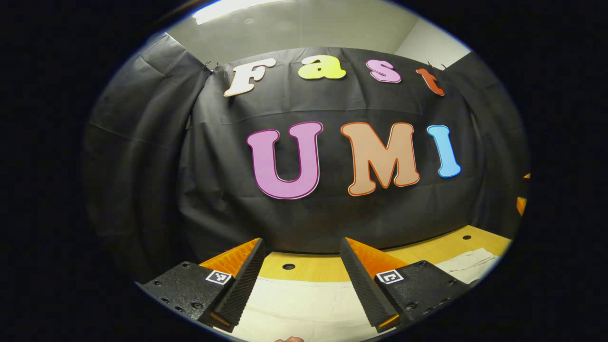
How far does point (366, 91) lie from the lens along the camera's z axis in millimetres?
585

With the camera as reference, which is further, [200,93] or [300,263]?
[200,93]

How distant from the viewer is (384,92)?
0.577 meters

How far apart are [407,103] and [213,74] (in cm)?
124.9

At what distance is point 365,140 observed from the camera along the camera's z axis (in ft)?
1.803

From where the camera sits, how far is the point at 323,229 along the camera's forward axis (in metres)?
0.562

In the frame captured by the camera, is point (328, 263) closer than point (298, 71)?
Yes

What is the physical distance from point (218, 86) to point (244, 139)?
529 mm

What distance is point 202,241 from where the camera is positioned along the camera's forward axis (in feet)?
1.878

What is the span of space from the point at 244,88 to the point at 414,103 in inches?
36.39

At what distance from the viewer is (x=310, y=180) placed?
0.559 meters

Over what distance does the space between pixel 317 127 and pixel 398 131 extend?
357 millimetres

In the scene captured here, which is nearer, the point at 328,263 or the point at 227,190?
the point at 328,263

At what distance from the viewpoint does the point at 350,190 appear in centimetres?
54.4

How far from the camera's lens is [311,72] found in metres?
0.624

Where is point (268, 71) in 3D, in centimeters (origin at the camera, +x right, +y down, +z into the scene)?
(-19.9, -65.9, 65.8)

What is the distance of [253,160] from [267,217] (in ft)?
0.886

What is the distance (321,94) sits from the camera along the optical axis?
0.600 metres

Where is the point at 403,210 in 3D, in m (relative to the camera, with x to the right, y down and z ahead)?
(0.407, 0.170, 0.513)

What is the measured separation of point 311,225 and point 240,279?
0.529 meters

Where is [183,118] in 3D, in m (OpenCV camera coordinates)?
(-0.683, -0.362, 0.605)
